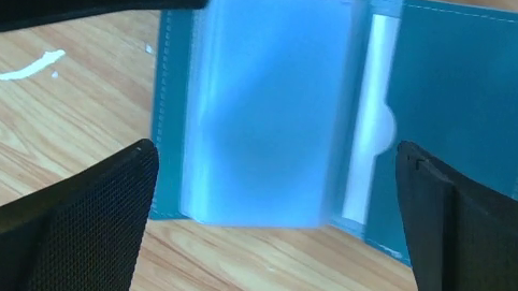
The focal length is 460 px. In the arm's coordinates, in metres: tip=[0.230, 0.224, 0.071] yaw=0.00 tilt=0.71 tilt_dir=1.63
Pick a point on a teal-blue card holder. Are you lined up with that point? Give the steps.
Teal-blue card holder: pixel (313, 73)
Going straight down, the gripper lands at: (283, 130)
Error right in the image: about 0.012 m
Error up in the image: about 0.022 m
Image right, in the arm's axes = (cos(yaw), sin(yaw)) = (cos(0.00), sin(0.00)) = (1.000, 0.000)
Image up, in the arm's axes = (-sin(yaw), cos(yaw)) = (0.000, 1.000)
Move = error right * image right + error up * image up = 0.012 * (1.000, 0.000) + 0.022 * (0.000, 1.000) = (0.012, 0.022) m
New position = tip + move = (0.230, 0.224) + (0.012, 0.022) = (0.242, 0.246) m
Length of the move = sqrt(0.012^2 + 0.022^2) = 0.025 m
Lined up (within 0.02 m)? 0.025 >= 0.02, so no
